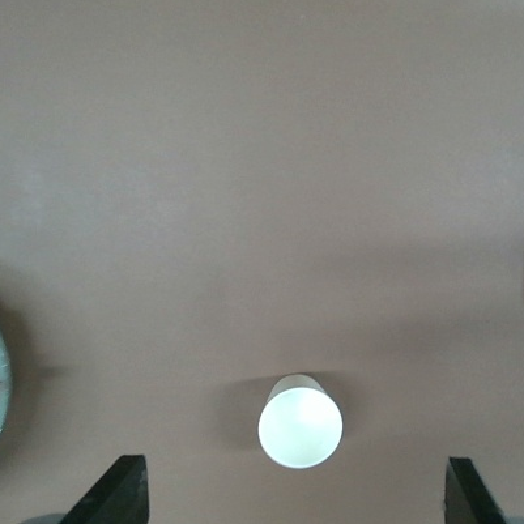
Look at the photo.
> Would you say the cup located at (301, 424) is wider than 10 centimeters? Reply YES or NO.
NO
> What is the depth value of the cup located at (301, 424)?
45.8 centimeters
